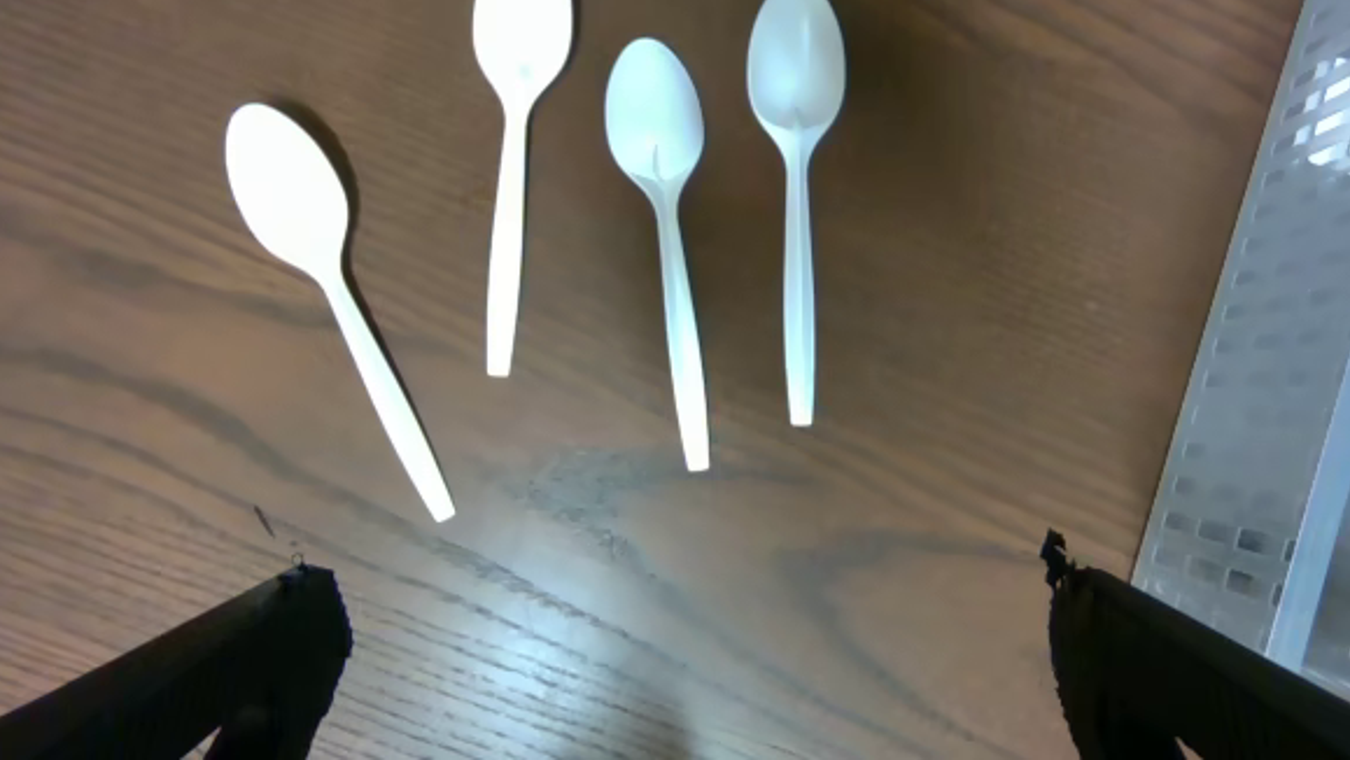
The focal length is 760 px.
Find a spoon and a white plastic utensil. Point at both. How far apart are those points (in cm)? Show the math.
Spoon: pixel (280, 176), depth ≈ 28.0 cm
White plastic utensil: pixel (525, 10), depth ≈ 28.7 cm
Gap in the image plane ≈ 11.0 cm
Depth gap = 28.7 − 28.0 = 0.7 cm
Total distance = √(gap in the image plane² + depth gap²) = √(11.0² + 0.7²) = 11.0 cm
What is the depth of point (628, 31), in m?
0.295
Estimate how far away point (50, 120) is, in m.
0.288
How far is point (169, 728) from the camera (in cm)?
6.6
